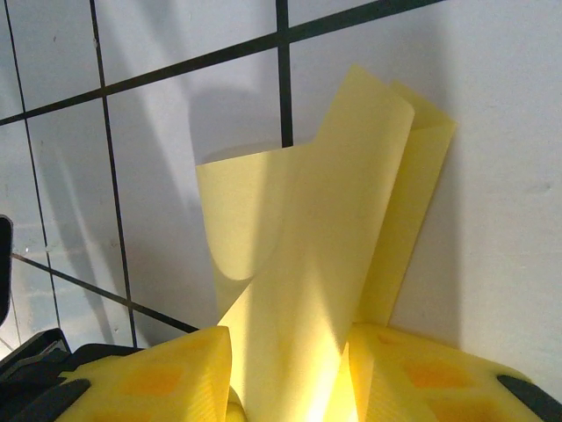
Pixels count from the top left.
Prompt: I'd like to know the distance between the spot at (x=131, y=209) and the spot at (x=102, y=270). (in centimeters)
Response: From the spot at (x=131, y=209) to the spot at (x=102, y=270) it is 5.1 cm.

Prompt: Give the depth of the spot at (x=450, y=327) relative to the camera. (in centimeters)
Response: In this image, the depth of the spot at (x=450, y=327) is roughly 7.9 cm.

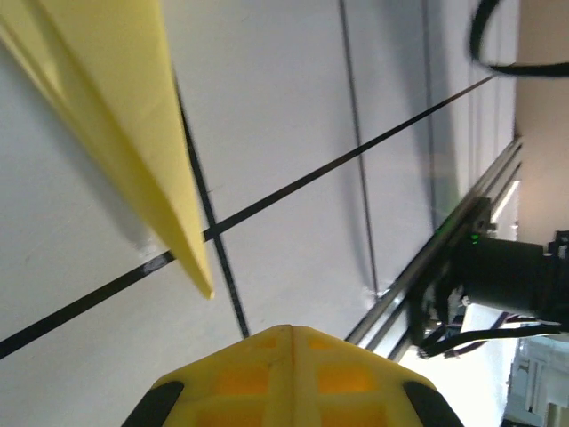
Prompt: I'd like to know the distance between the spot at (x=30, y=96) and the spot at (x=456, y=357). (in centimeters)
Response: From the spot at (x=30, y=96) to the spot at (x=456, y=357) it is 42.4 cm.

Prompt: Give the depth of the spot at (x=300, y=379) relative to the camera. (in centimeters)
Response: In this image, the depth of the spot at (x=300, y=379) is roughly 6.5 cm.

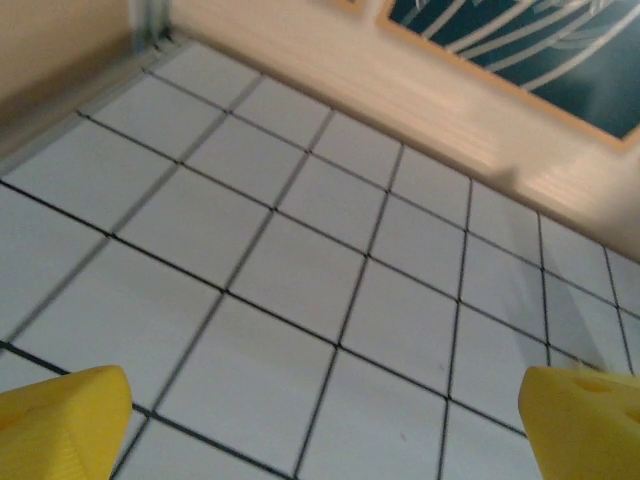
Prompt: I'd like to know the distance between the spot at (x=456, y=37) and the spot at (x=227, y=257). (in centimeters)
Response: From the spot at (x=456, y=37) to the spot at (x=227, y=257) it is 34.3 cm.

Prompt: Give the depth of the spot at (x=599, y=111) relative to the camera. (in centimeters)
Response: In this image, the depth of the spot at (x=599, y=111) is roughly 43.7 cm.

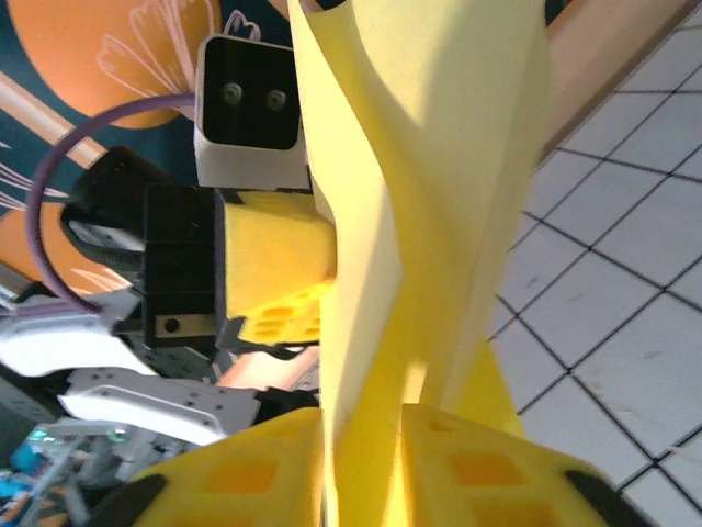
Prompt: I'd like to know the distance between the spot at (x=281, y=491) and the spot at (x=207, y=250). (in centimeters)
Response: From the spot at (x=281, y=491) to the spot at (x=207, y=250) it is 13.0 cm.

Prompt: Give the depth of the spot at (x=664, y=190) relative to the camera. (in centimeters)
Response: In this image, the depth of the spot at (x=664, y=190) is roughly 41.1 cm.

